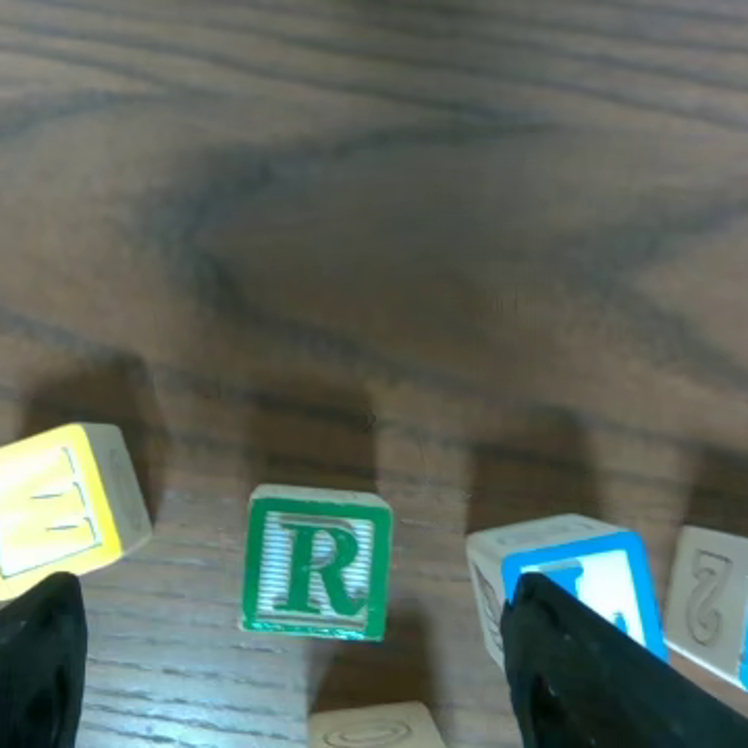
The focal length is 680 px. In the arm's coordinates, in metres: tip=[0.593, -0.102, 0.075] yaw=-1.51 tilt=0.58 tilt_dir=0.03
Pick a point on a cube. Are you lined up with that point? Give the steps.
Cube: at (568, 547)
Spot straight below the gripper: (280, 565)
Error right in the picture ≈ 0.059 m
Error up in the picture ≈ 0.004 m
Picture right, in the arm's axes = (cos(yaw), sin(yaw)) = (cos(-1.51), sin(-1.51)) = (0.061, -0.998)
Picture up, in the arm's axes = (-sin(yaw), cos(yaw)) = (0.998, 0.061)
Move = error right × picture right + error up × picture up = 0.059 × (0.061, -0.998) + 0.004 × (0.998, 0.061) = (0.008, -0.059) m
Target = tip + move = (0.593, -0.102) + (0.008, -0.059) = (0.601, -0.161) m
Length of the move = √(0.008² + (-0.059)²) = 0.060 m
Lined up (within 0.02 m)? 0.060 ≥ 0.02, so no
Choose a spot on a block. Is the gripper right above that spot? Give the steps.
Block: at (50, 505)
Spot straight below the gripper: (280, 565)
Error right in the picture ≈ -0.047 m
Error up in the picture ≈ 0.012 m
Picture right, in the arm's axes = (cos(yaw), sin(yaw)) = (cos(-1.51), sin(-1.51)) = (0.061, -0.998)
Picture up, in the arm's axes = (-sin(yaw), cos(yaw)) = (0.998, 0.061)
Move = error right × picture right + error up × picture up = -0.047 × (0.061, -0.998) + 0.012 × (0.998, 0.061) = (0.009, 0.048) m
Target = tip + move = (0.593, -0.102) + (0.009, 0.048) = (0.602, -0.054) m
Length of the move = √(0.009² + 0.048²) = 0.049 m
Lined up (within 0.02 m)? 0.049 ≥ 0.02, so no
